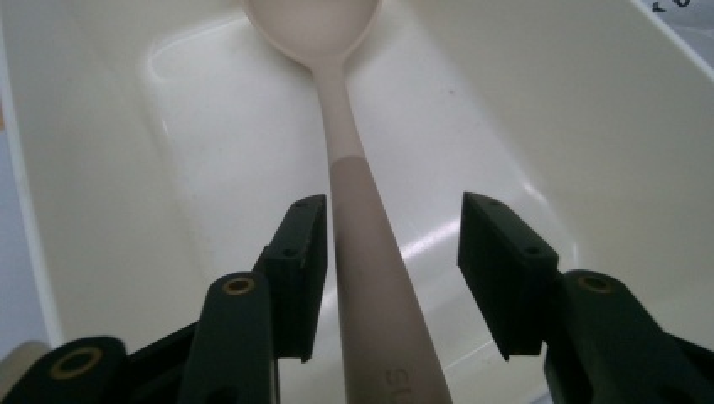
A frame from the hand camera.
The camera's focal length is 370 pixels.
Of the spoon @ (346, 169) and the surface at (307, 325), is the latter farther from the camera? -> No
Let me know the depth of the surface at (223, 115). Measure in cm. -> 21.8 centimetres
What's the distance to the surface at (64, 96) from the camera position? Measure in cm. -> 13.5 centimetres
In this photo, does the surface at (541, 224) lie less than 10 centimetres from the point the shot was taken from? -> No
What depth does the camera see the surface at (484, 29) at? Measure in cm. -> 19.7 centimetres
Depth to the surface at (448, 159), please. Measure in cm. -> 20.8 centimetres
